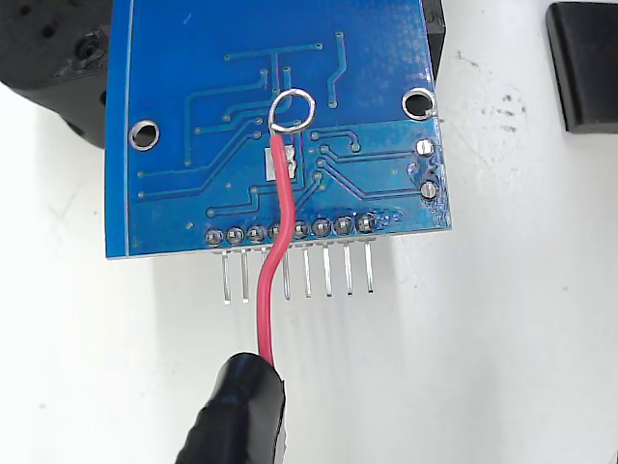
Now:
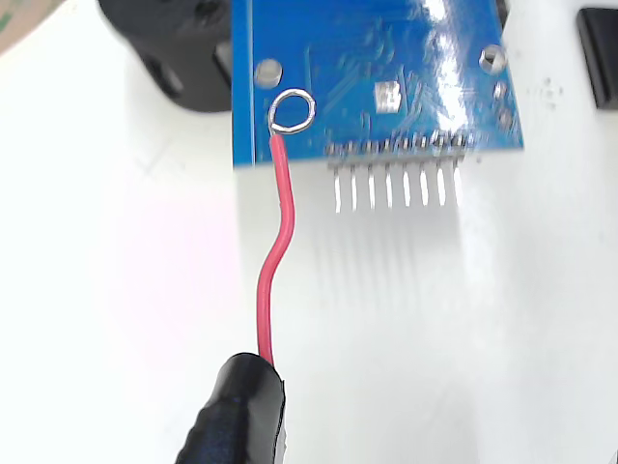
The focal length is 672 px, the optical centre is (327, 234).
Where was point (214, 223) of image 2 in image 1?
[128, 277]
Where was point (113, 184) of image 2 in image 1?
[26, 233]
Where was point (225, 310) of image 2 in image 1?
[143, 373]
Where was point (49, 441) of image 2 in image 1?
out of view
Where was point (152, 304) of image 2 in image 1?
[70, 363]
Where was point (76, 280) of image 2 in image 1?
out of view
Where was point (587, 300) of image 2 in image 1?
[547, 359]
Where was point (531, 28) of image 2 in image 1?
[489, 33]
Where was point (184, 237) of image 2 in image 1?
[98, 292]
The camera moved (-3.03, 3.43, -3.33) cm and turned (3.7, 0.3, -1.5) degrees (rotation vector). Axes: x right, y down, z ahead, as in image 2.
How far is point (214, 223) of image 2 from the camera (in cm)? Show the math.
Same point in image 1: (128, 277)
Lens distortion: too large to triangulate
Estimated depth ≈ 27.2 cm
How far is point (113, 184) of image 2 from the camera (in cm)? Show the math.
Same point in image 1: (26, 233)
Lens distortion: too large to triangulate
Estimated depth ≈ 27.8 cm
